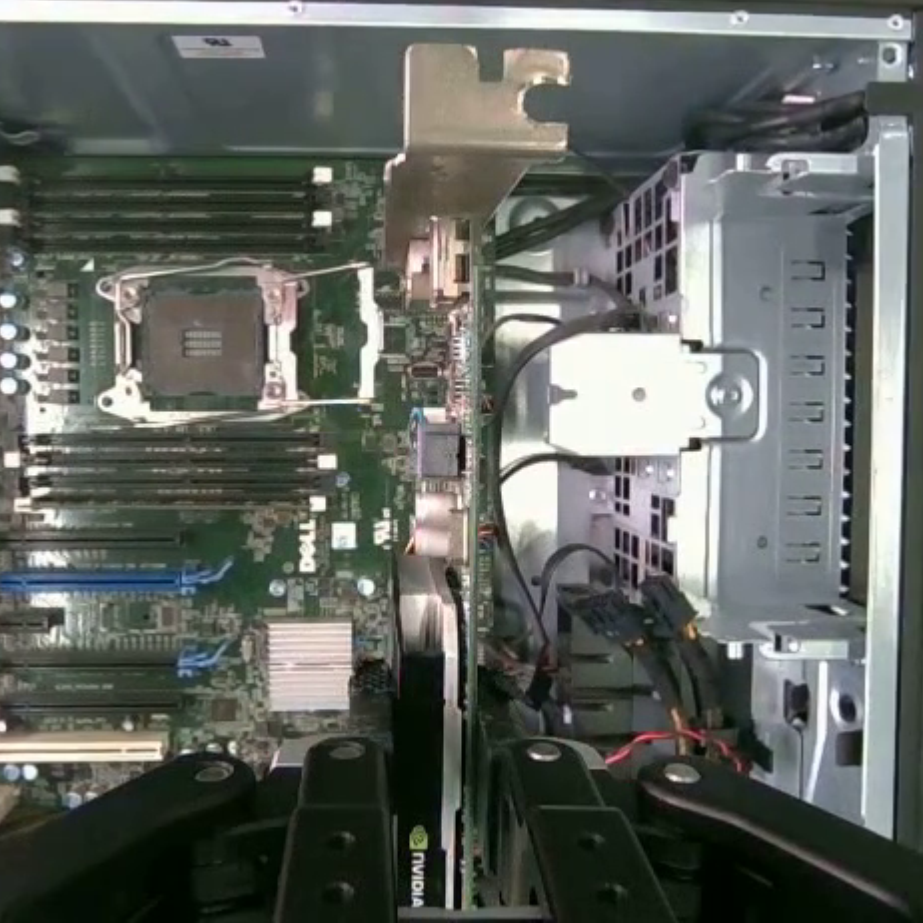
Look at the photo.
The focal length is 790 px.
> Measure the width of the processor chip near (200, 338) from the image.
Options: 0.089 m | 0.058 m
0.058 m
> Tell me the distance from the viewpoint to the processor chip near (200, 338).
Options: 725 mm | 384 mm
384 mm
